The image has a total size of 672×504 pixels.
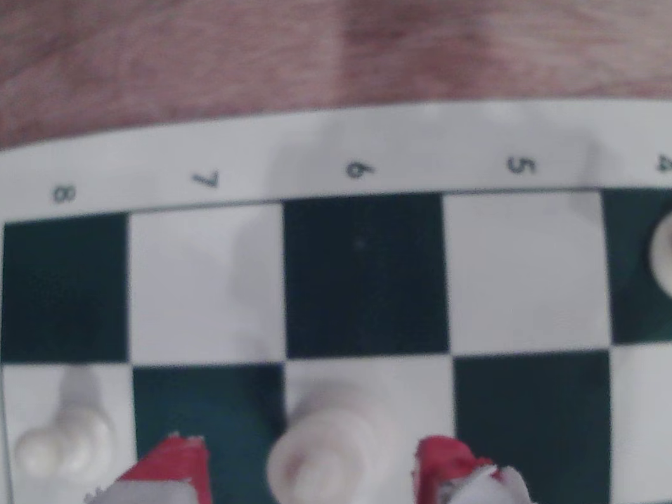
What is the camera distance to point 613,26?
0.186 m

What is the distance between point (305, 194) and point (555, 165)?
60 mm

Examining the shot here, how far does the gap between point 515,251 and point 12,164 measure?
133 mm

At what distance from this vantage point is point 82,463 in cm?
17.1

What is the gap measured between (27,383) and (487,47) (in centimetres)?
14.4

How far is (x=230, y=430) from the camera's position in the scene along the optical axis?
0.178 metres

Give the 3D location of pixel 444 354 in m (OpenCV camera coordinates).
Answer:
(0.025, 0.023, 0.177)

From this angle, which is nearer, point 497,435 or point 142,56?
point 497,435

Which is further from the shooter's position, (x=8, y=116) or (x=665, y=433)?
(x=8, y=116)

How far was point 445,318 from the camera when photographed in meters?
0.178

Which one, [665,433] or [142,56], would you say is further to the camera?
[142,56]

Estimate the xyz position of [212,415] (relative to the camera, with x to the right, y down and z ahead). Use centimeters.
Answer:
(-2.9, 3.8, 17.9)

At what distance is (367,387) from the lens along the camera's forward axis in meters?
0.177

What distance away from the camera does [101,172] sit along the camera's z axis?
192mm

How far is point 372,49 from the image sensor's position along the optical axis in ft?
0.627

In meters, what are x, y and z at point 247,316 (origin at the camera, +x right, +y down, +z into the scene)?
(-0.021, 0.015, 0.182)

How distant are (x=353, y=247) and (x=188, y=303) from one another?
0.041 metres

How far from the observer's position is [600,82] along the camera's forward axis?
0.184 meters

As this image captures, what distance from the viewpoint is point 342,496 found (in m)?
0.123

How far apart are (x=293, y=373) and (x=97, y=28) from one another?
0.109 meters

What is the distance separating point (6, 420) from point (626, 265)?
0.160 metres
